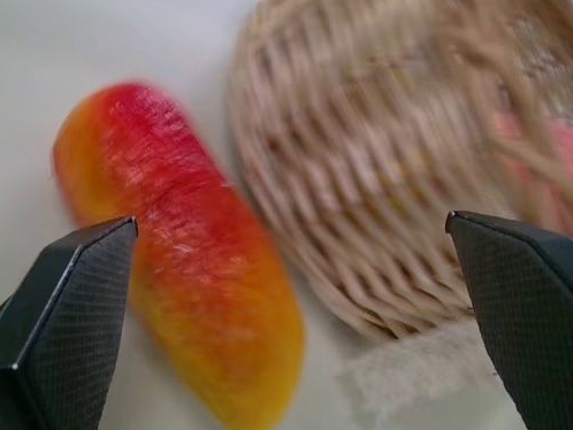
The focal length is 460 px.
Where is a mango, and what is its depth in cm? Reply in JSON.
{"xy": [211, 290], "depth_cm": 12.4}
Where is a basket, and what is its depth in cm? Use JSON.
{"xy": [384, 58], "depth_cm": 14.8}
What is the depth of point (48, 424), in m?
0.061
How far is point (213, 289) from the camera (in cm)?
12.4
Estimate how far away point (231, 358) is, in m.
0.123
